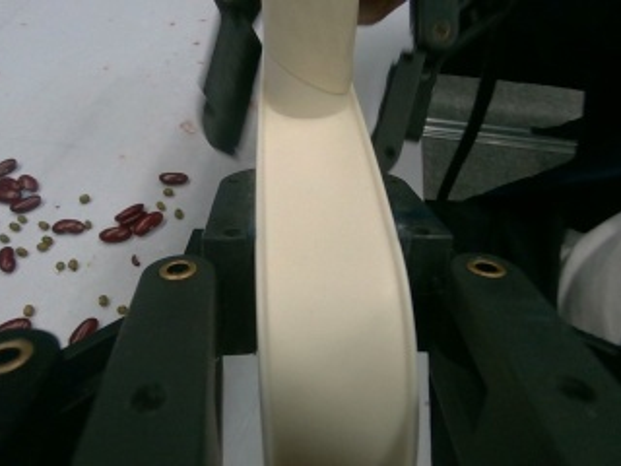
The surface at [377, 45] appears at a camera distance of 34.4 cm.
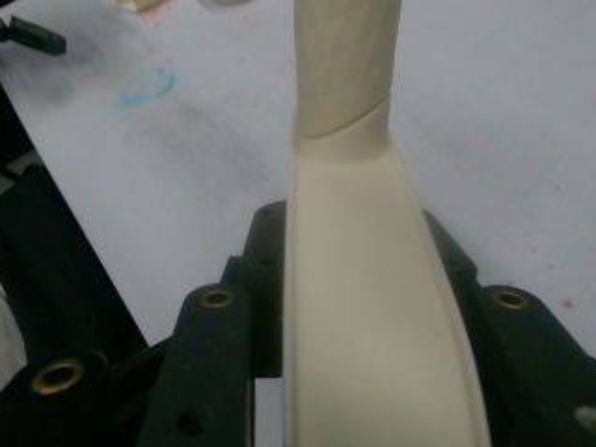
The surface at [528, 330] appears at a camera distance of 6.3 cm.
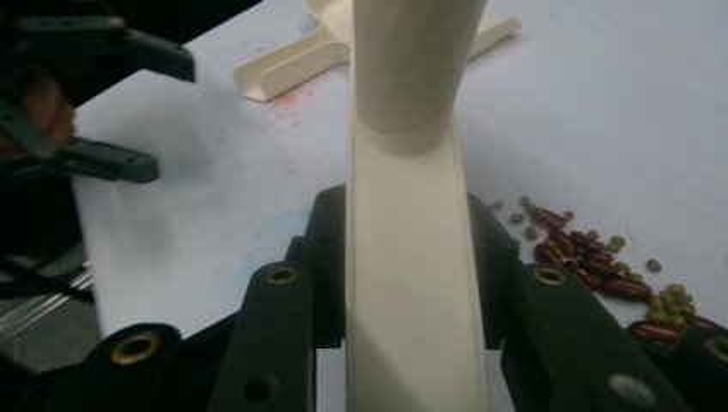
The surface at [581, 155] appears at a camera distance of 18.5 cm.
